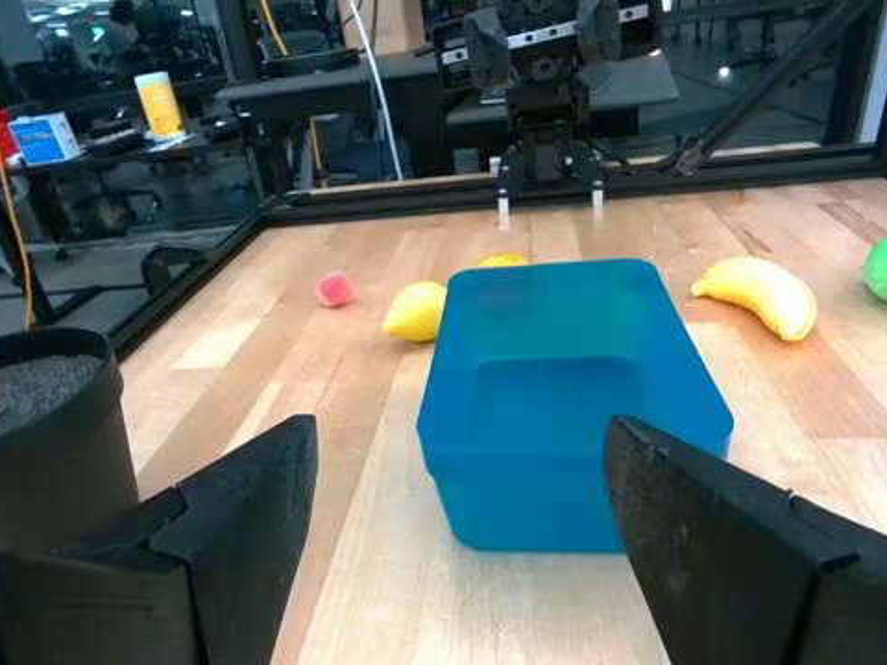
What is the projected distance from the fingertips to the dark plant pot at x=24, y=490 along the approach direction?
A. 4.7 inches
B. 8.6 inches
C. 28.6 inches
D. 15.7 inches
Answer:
A. 4.7 inches
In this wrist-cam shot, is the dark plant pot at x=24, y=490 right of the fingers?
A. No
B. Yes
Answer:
A. No
